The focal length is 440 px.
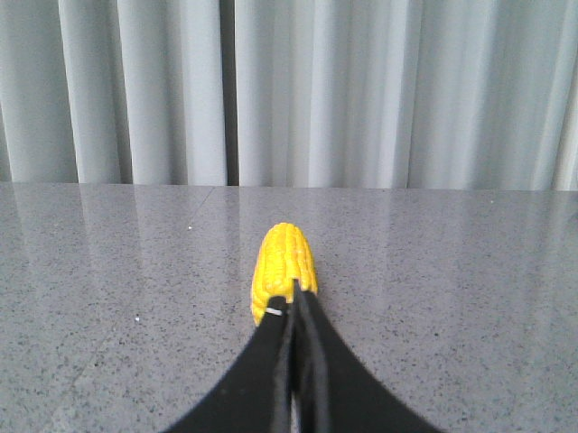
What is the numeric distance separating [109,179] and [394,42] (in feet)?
1.64

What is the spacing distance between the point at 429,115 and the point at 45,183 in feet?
2.01

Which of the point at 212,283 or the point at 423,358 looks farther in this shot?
the point at 212,283

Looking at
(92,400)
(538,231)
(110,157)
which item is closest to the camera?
(92,400)

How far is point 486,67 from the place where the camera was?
0.65m

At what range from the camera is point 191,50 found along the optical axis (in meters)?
0.67

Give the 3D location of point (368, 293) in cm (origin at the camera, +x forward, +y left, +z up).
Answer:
(37.8, -7.0, -7.5)

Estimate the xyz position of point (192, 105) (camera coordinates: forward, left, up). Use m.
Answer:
(0.699, 0.146, 0.158)

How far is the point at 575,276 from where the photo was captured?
41.4cm

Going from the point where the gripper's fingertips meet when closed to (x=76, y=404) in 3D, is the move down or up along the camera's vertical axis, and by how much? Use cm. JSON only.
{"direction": "down", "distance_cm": 8.1}

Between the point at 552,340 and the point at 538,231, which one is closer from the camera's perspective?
the point at 552,340

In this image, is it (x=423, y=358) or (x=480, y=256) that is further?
(x=480, y=256)

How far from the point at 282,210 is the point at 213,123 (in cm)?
20.8

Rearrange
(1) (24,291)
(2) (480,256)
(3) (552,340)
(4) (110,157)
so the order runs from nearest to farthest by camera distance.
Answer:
(3) (552,340)
(1) (24,291)
(2) (480,256)
(4) (110,157)

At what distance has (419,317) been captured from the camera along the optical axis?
0.34m

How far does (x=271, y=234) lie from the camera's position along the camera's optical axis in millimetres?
394

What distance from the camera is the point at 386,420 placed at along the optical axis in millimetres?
63

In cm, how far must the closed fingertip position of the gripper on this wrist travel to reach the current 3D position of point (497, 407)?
19.9

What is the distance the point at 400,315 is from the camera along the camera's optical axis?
13.62 inches

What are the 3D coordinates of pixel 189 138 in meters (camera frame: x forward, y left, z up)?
(0.722, 0.157, 0.110)

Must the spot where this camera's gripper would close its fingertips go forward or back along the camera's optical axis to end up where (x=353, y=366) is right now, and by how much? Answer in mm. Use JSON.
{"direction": "back", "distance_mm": 38}

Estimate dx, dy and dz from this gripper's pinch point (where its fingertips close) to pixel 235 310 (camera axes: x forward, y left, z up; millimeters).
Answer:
(233, 43, -50)

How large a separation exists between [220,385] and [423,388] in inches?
9.06

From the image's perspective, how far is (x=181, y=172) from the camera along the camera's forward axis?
2.485 ft

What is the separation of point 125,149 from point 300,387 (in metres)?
0.72

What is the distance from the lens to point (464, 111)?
68.1 centimetres

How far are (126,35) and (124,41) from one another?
0.01 meters
